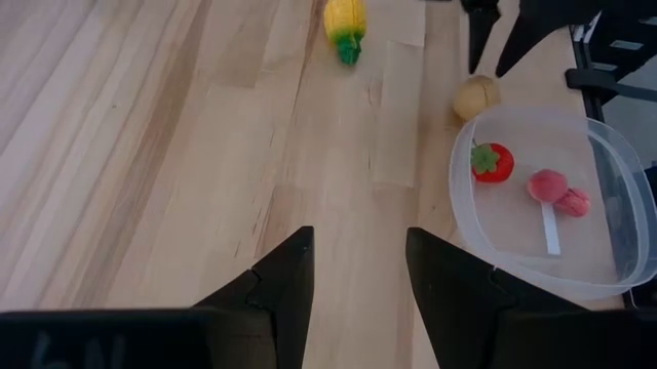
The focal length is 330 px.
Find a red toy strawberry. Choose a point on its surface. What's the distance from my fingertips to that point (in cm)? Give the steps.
Where the fingertips would meet: at (361, 245), depth ~ 11.0 cm
Red toy strawberry: at (491, 159), depth ~ 31.3 cm
Ahead = object depth - fingertip depth = 31.3 - 11.0 = 20.3 cm
Right of the fingertips ~ 14.1 cm
Down from the fingertips ~ -4.6 cm
Straight-line distance = sqrt(ahead**2 + right**2 + down**2) = sqrt(20.3**2 + 14.1**2 + (-4.6)**2) = 25.1 cm
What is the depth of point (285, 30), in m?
0.403
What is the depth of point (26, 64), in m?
0.352
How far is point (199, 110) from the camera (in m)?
0.348
